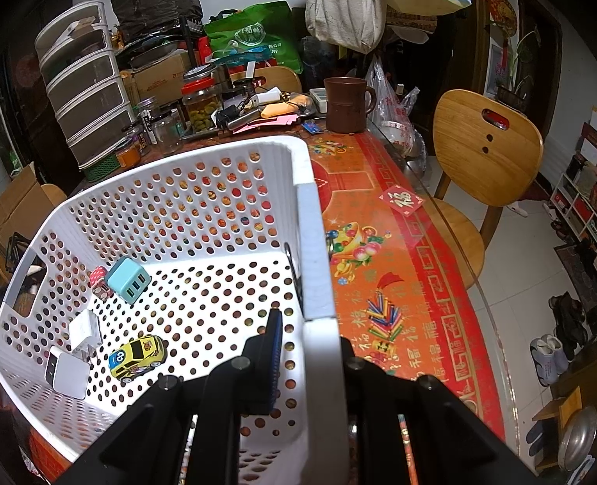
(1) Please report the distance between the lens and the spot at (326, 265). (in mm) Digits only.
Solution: 86
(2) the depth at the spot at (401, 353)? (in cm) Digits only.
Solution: 17.0
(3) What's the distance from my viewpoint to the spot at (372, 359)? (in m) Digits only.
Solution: 0.171
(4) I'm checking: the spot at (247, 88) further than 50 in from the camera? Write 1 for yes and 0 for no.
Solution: 0
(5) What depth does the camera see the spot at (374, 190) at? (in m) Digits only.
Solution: 0.320
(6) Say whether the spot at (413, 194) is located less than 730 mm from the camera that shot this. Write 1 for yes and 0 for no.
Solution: 1
